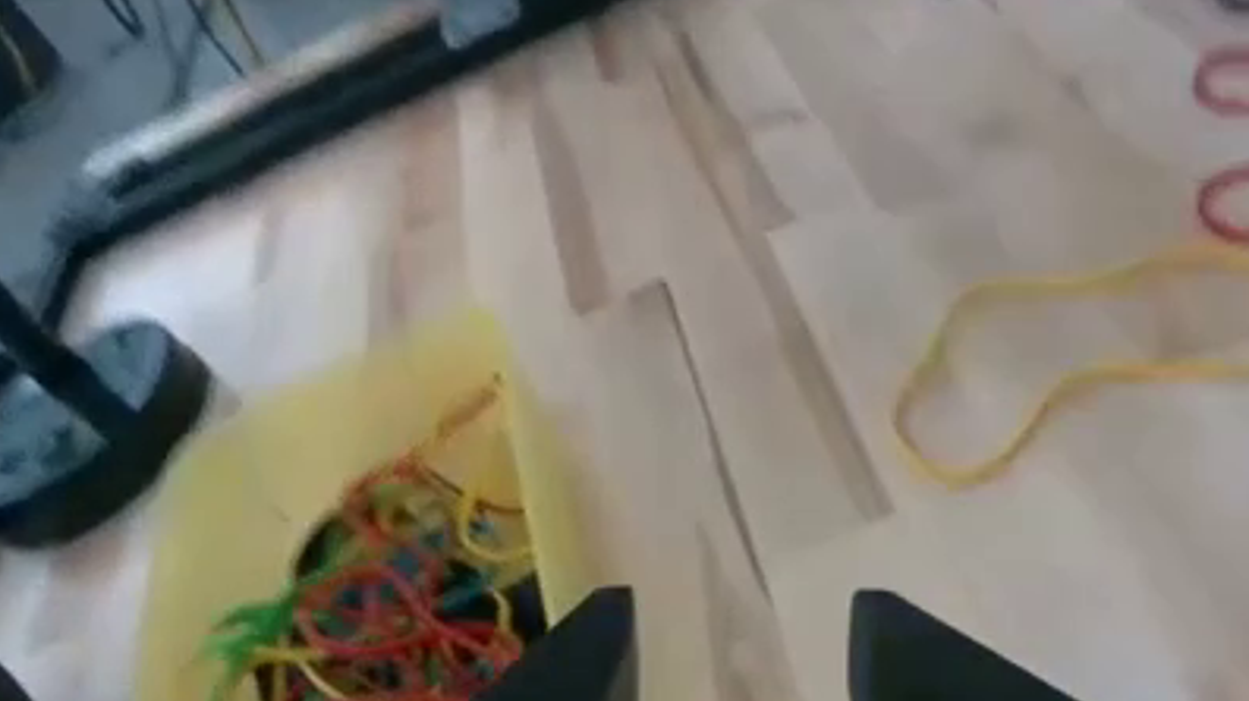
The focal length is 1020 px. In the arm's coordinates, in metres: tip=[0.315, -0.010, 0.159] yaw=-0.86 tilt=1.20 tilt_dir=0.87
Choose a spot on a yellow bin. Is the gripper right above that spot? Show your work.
Yellow bin: at (262, 473)
Spot straight below the gripper: below the image
Offset right in the image ≈ -0.202 m
Offset up in the image ≈ 0.196 m
Image right, in the arm's axes = (cos(yaw), sin(yaw)) = (cos(-0.86), sin(-0.86)) = (0.652, -0.758)
Image up, in the arm's axes = (-sin(yaw), cos(yaw)) = (0.758, 0.652)
Move = offset right * image right + offset up * image up = -0.202 * (0.652, -0.758) + 0.196 * (0.758, 0.652) = (0.017, 0.281) m
Target = tip + move = (0.315, -0.010) + (0.017, 0.281) = (0.332, 0.271) m
Distance to move = sqrt(0.017^2 + 0.281^2) = 0.282 m
Lined up (within 0.02 m)? 0.282 >= 0.02, so no
